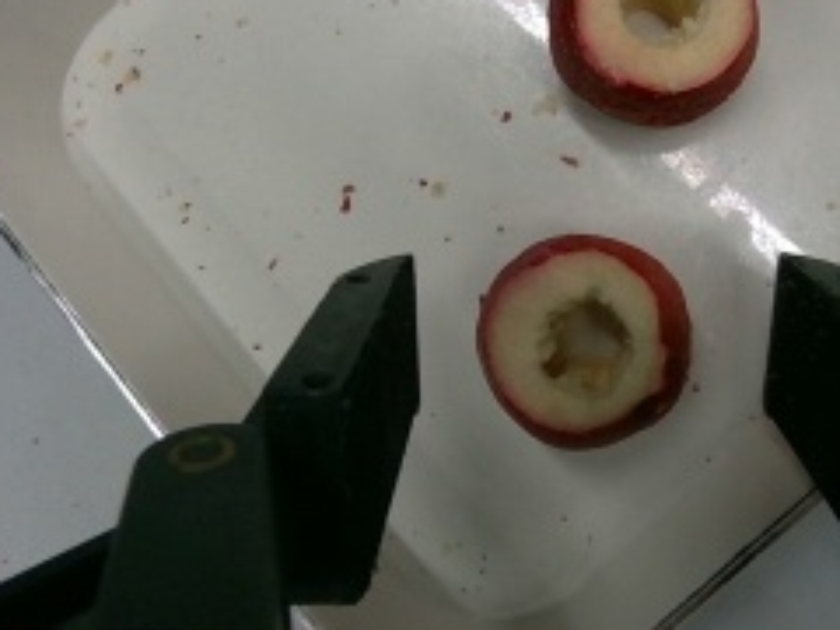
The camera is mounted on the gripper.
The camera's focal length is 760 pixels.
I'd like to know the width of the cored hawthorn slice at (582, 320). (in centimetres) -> about 2.9 cm
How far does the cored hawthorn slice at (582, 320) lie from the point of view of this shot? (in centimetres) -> about 10.7 cm
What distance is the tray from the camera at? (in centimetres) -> about 13.5 cm
